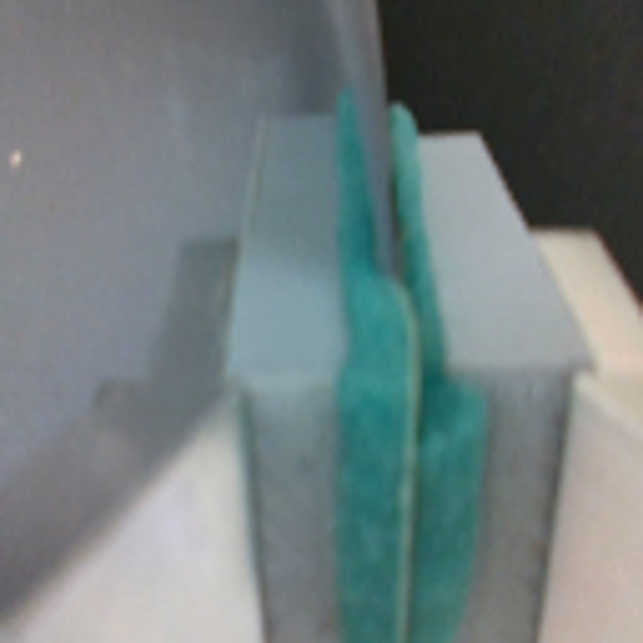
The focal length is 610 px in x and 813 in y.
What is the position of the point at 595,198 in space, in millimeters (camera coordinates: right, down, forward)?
(79, -28, 177)

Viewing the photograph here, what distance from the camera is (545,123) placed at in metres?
0.171

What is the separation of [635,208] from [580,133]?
0.081 feet

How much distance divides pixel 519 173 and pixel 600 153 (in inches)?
0.87

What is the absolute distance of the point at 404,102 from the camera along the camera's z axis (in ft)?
0.555

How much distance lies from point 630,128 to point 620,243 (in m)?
0.025

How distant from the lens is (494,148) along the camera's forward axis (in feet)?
0.567

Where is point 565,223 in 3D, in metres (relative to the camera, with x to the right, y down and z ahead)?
(0.071, -0.023, 0.180)

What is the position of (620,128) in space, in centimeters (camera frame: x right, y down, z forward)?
(8.3, -4.1, 17.1)

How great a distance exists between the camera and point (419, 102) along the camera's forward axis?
0.554ft

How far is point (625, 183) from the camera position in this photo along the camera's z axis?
176mm

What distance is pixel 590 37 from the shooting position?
0.536 ft

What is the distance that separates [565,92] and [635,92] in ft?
0.062

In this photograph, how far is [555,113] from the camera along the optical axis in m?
0.170

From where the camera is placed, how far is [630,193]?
6.95 inches

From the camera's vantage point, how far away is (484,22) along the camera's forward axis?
0.162 meters
